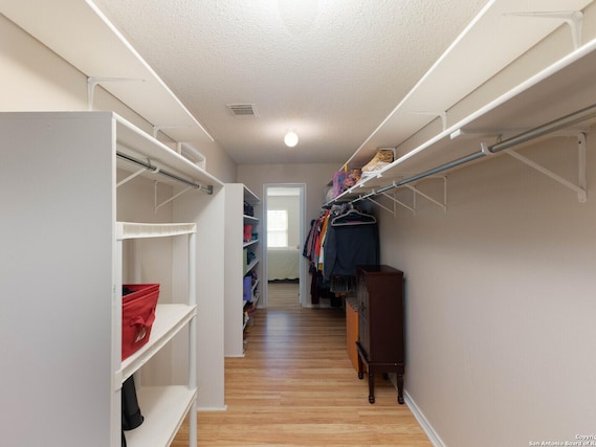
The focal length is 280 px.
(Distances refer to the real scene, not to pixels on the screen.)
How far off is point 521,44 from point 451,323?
1345 millimetres

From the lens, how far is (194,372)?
1.50 m

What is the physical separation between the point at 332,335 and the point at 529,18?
3323 mm

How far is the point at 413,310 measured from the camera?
84.6 inches

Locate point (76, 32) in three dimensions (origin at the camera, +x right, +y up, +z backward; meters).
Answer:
(-0.74, 0.63, -0.91)

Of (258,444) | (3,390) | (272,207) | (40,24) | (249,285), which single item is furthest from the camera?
(272,207)

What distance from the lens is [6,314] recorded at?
73cm

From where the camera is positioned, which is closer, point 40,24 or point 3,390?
point 3,390

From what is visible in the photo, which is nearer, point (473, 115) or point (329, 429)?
point (473, 115)

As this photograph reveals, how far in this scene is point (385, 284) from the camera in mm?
2231

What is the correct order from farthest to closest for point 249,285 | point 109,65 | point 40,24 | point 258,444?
point 249,285 → point 258,444 → point 109,65 → point 40,24

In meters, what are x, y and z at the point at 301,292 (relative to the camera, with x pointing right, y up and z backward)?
(0.04, -1.16, -4.76)

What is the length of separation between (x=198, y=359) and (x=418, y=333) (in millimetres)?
1605

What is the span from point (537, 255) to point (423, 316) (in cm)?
104

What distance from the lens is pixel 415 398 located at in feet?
6.97

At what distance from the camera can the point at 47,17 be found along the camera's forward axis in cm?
84

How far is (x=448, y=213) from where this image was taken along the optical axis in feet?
5.48

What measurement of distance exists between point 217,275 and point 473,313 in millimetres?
1592

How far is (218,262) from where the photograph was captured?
81.3 inches

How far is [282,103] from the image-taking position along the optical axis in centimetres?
219

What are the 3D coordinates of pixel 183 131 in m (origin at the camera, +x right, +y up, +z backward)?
(-0.78, 0.62, -1.89)

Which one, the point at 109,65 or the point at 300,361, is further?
the point at 300,361

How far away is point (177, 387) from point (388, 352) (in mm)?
1521
